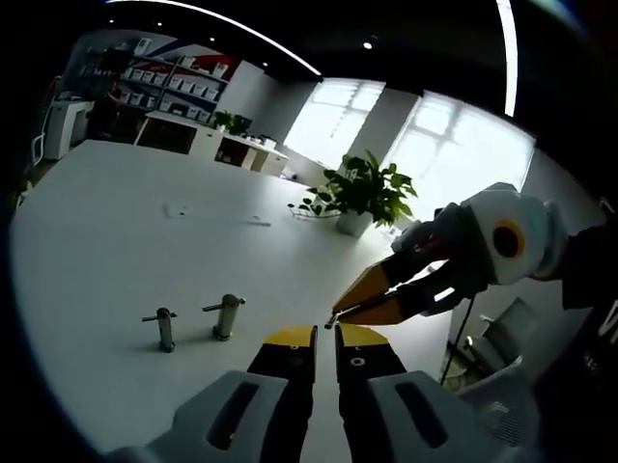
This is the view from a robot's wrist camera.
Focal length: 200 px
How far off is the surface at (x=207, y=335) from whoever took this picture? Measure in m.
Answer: About 0.194m
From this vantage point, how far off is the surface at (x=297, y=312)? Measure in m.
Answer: About 0.316m
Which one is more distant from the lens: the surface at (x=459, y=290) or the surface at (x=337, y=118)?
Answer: The surface at (x=337, y=118)
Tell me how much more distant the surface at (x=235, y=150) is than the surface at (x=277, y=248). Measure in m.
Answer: About 2.922m
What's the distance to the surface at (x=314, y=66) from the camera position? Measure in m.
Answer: About 3.193m
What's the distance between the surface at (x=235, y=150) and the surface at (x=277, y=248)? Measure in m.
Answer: About 3.675m
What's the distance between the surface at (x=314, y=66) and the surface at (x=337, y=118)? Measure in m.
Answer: About 1.489m
